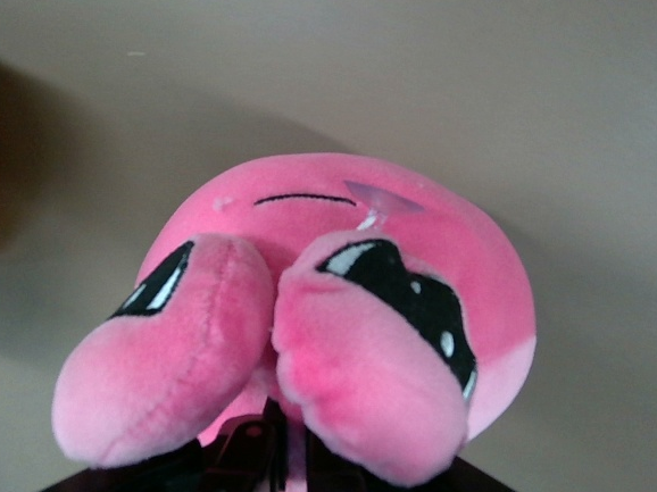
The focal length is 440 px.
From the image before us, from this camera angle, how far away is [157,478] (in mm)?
102

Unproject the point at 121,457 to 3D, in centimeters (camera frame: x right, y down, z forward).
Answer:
(-4.2, 4.3, 9.0)

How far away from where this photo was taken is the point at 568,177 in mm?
265

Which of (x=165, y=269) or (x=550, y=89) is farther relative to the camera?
(x=550, y=89)

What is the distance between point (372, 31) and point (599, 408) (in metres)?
0.306

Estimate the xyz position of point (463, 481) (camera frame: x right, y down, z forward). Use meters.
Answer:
(0.030, 0.053, 0.098)

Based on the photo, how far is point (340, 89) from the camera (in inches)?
10.57

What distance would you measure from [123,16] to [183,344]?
261 millimetres

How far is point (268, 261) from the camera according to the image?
0.138 metres

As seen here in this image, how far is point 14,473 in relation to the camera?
0.451 m

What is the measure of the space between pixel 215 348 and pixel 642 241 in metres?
0.283

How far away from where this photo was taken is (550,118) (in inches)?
10.03

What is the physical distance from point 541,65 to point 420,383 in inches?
8.94

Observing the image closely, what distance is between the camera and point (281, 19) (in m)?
0.260

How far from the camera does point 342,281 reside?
0.110 meters

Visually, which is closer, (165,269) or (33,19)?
(165,269)

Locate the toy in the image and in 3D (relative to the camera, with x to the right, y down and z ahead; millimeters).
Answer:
(346, 295), at (4, 12, 107)

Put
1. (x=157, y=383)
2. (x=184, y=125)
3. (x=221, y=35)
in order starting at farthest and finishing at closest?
(x=184, y=125) > (x=221, y=35) > (x=157, y=383)
